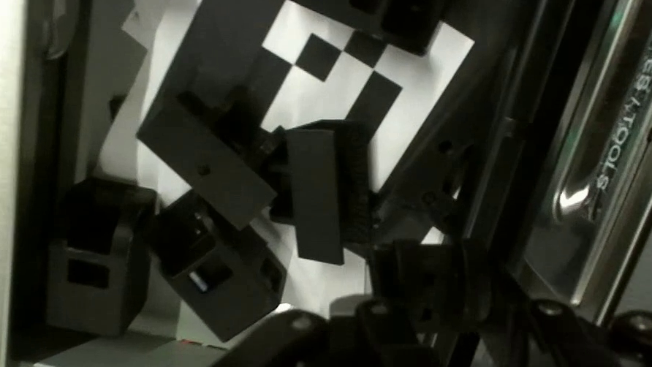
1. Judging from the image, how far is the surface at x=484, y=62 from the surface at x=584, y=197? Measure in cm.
13.1 cm.
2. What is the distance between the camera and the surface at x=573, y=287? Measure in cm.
19.5 cm.
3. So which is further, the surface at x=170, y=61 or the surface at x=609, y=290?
The surface at x=170, y=61.
